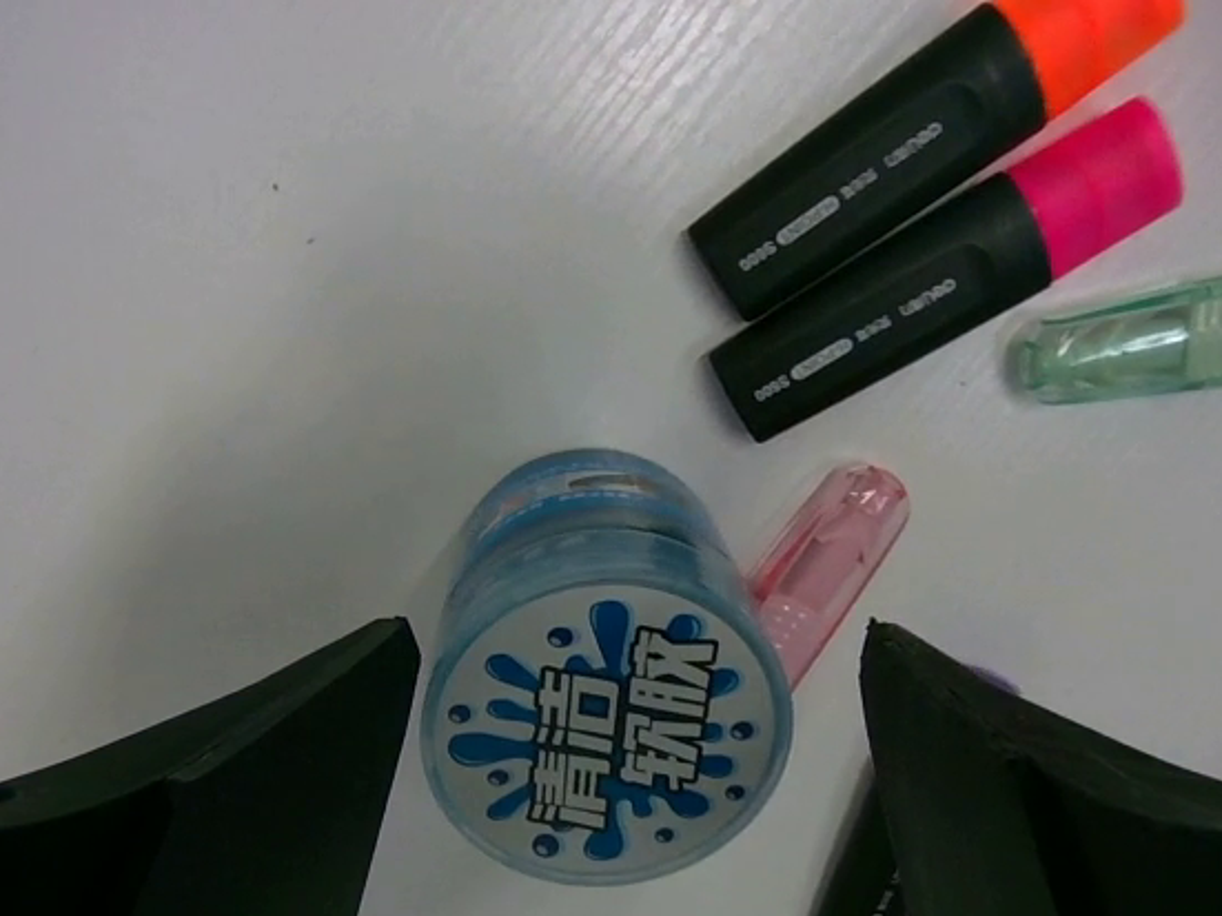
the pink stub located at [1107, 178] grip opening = 32 millimeters
